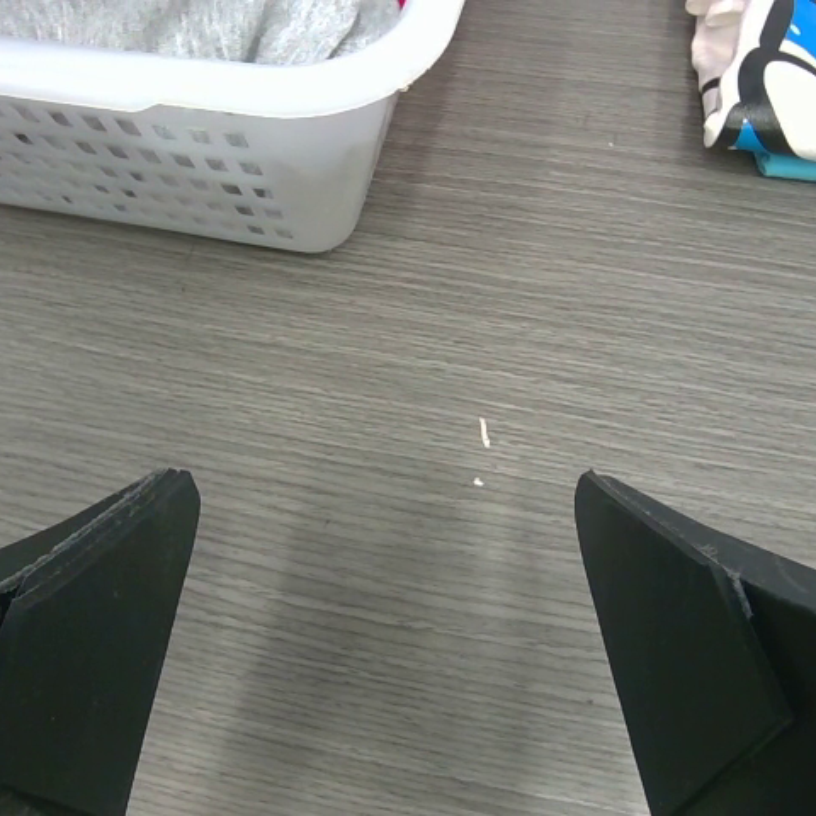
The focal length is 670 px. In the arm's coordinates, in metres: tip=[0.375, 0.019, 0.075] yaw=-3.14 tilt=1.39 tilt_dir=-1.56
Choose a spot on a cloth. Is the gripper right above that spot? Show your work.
Cloth: pixel (276, 33)
Spot straight below the gripper: (393, 568)
Error right in the image: about -0.031 m
Error up in the image: about 0.128 m
Image right, in the arm's axes = (cos(yaw), sin(yaw)) = (cos(-3.14), sin(-3.14)) = (-1.000, -0.002)
Image up, in the arm's axes = (-sin(yaw), cos(yaw)) = (0.002, -1.000)
Move = error right * image right + error up * image up = -0.031 * (-1.000, -0.002) + 0.128 * (0.002, -1.000) = (0.031, -0.128) m
Target = tip + move = (0.375, 0.019) + (0.031, -0.128) = (0.406, -0.109) m
Length of the move = sqrt(0.031^2 + (-0.128)^2) = 0.132 m
Lined up (within 0.02 m)? 0.132 >= 0.02, so no
